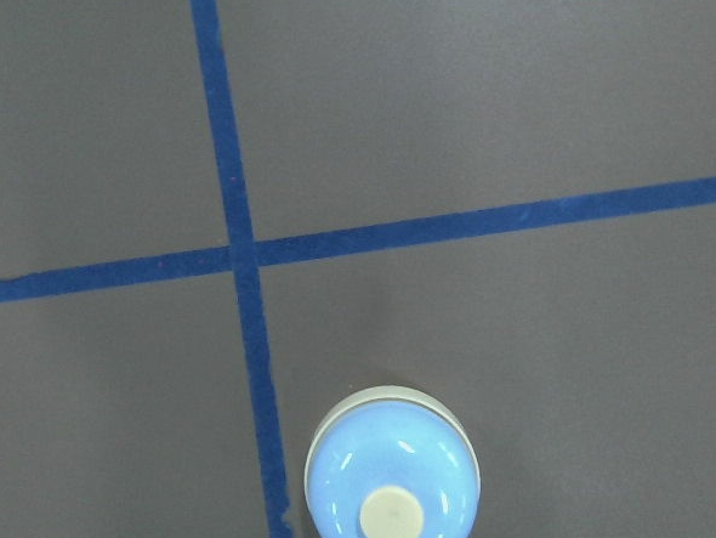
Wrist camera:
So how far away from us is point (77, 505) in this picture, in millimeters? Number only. 222
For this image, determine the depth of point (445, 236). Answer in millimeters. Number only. 216
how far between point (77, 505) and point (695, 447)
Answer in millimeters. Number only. 245
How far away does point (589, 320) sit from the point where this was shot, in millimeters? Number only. 216
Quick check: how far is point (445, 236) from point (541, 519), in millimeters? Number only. 116
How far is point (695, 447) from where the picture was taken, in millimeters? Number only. 217
